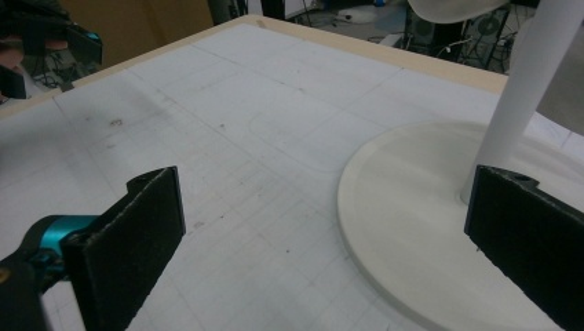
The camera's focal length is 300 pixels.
From the lens, the surface at (310, 115) is about 356 mm away.
Of the surface at (328, 248) and the surface at (389, 22), the one nearer the lens is the surface at (328, 248).
The surface at (313, 297) is at a depth of 198 mm.
Of the surface at (199, 43) and the surface at (342, 113), the shallower in depth is the surface at (342, 113).
Straight-line distance, the surface at (342, 113) to the surface at (389, 22): 2392 mm.
